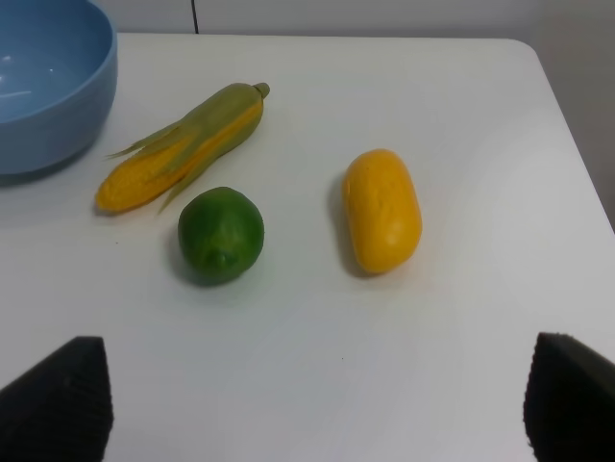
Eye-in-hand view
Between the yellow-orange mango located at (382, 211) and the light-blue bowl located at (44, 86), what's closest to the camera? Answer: The yellow-orange mango
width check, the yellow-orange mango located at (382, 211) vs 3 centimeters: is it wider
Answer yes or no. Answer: Yes
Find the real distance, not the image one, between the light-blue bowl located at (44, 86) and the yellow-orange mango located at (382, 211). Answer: Roughly 36.2 centimeters
